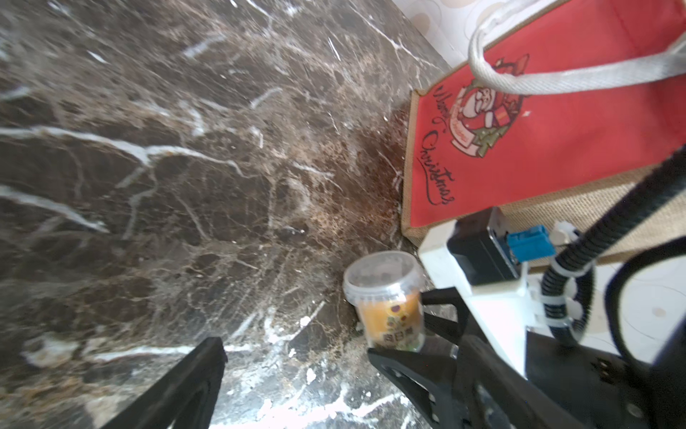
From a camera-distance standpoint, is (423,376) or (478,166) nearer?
(423,376)

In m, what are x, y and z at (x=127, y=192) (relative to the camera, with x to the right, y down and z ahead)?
(-0.124, -0.012, 0.140)

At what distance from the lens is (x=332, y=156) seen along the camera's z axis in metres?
0.25

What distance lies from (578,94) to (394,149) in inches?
7.23

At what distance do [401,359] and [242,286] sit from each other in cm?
12.7

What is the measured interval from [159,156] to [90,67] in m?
0.06

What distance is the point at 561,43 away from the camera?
0.21 meters

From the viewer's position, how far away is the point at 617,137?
187mm

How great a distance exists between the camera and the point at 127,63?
15.2 centimetres

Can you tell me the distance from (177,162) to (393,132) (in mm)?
271

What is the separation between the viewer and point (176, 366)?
0.08m

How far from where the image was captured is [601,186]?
7.31 inches

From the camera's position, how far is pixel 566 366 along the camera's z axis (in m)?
0.14

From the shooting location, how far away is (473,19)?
508mm

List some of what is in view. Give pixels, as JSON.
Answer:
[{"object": "white rope handle", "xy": [556, 80]}]

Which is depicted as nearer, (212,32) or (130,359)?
(130,359)

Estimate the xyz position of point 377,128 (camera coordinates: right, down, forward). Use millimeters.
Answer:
(49, -106, 318)

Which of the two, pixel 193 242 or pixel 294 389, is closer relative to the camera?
pixel 193 242
